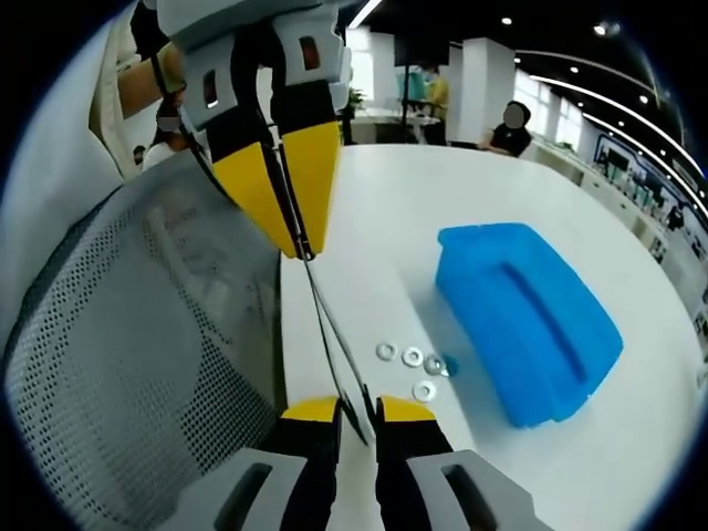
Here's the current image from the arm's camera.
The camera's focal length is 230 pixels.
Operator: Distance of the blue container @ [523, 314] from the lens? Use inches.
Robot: 7.1
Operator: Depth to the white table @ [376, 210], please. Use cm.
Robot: 31.8
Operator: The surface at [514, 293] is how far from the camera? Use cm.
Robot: 19.8
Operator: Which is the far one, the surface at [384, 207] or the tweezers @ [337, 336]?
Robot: surface at [384, 207]
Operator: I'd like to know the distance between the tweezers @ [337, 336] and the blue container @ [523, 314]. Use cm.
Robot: 17.5
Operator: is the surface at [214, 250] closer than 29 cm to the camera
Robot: yes
